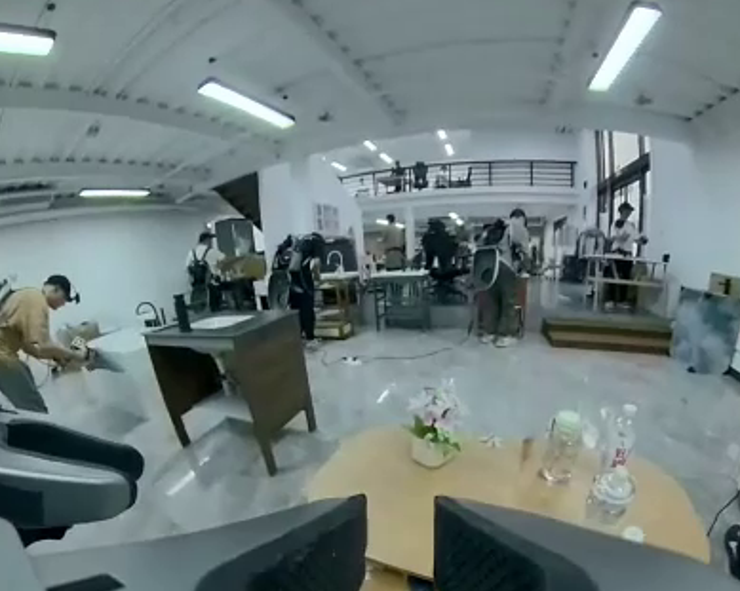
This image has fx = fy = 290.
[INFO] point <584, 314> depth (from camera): 2965 millimeters.
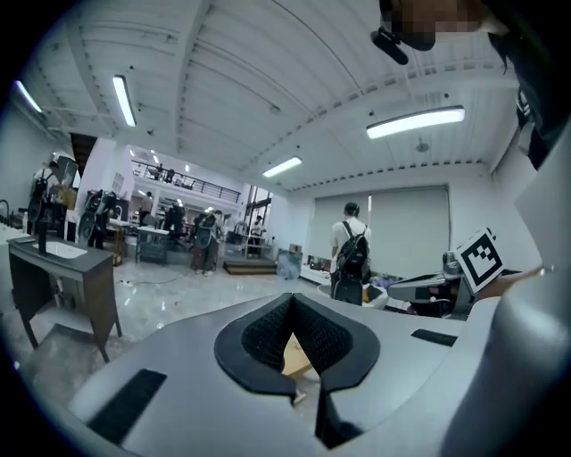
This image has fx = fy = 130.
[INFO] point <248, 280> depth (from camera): 2891 millimeters.
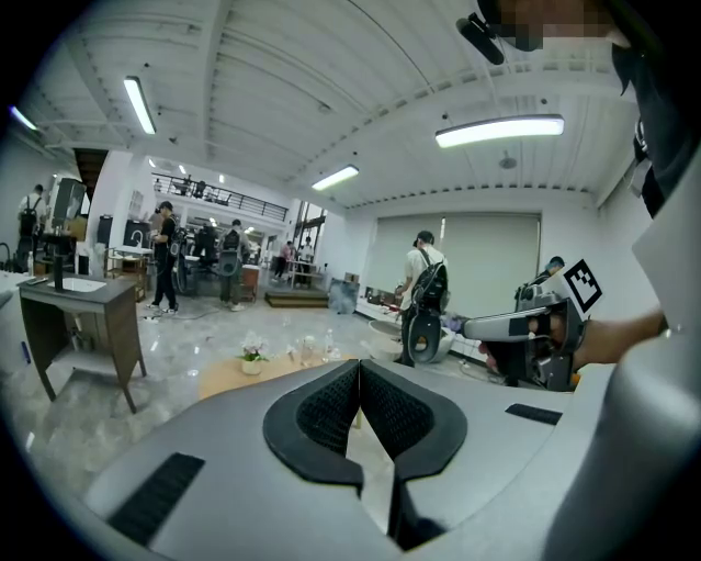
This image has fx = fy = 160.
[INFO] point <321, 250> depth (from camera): 5219 millimeters.
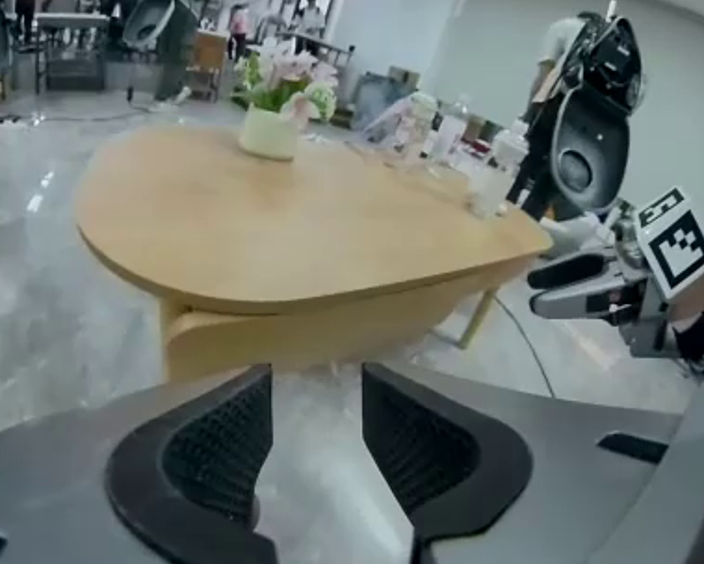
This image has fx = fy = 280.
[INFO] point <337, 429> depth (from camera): 597 millimeters.
